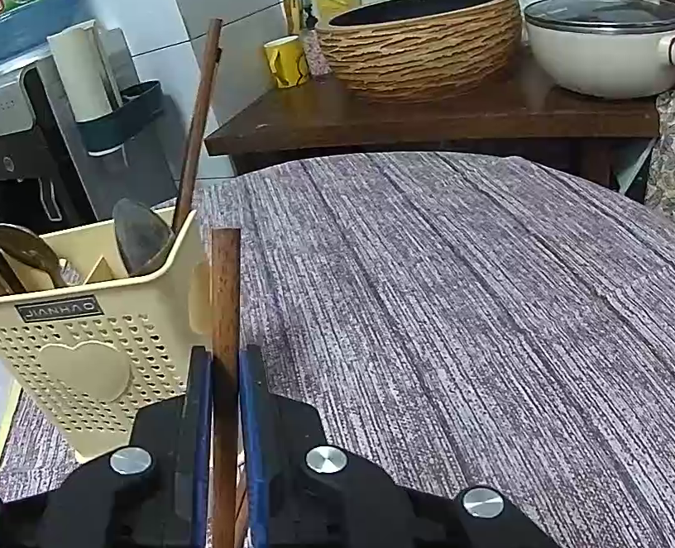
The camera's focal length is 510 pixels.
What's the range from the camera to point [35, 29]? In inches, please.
29.0 in
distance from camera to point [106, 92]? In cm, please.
75.2 cm
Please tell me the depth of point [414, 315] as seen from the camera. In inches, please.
15.4 in
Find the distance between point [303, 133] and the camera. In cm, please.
82.0 cm
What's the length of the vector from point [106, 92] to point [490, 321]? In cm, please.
71.4 cm
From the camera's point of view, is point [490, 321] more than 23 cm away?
yes
